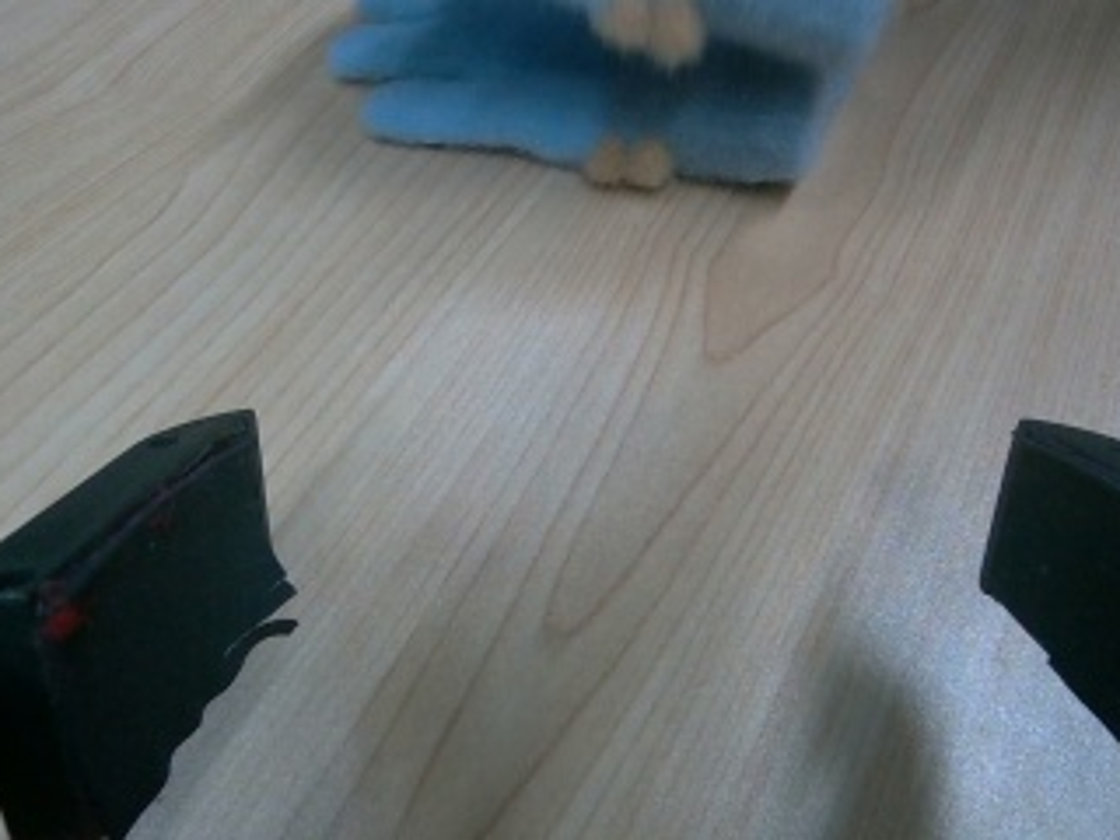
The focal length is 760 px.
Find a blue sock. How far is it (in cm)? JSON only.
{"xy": [516, 96], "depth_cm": 17.3}
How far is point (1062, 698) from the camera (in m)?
0.106
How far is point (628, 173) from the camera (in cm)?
16.6
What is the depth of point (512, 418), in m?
0.137
